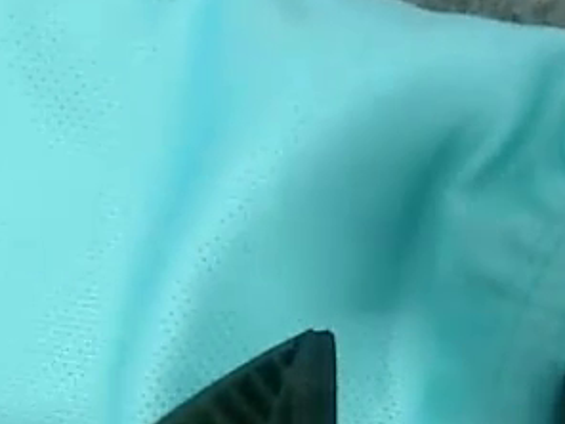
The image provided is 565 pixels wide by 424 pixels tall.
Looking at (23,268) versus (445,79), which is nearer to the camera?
(445,79)

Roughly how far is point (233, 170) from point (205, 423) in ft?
0.128

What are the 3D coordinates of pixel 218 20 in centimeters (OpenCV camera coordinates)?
(-0.9, -2.9, 13.0)

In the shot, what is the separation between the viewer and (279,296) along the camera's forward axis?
13.3 cm

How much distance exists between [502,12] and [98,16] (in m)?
0.063

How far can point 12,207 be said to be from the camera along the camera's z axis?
0.464ft

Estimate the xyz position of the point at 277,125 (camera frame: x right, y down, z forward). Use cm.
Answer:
(-0.1, -1.3, 12.8)

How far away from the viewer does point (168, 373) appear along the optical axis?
136 millimetres

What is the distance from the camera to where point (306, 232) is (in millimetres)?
130

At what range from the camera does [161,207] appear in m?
0.136

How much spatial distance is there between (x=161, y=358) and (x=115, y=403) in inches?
0.45

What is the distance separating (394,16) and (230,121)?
29 millimetres

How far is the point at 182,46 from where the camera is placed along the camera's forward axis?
0.435 ft

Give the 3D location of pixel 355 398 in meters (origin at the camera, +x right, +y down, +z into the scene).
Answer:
(0.012, 0.029, 0.135)

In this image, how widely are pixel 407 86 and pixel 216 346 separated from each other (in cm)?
4.9

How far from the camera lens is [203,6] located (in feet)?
0.429

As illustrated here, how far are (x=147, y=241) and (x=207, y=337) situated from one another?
0.057 feet

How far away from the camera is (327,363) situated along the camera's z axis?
125 millimetres

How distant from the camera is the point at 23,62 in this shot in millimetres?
138
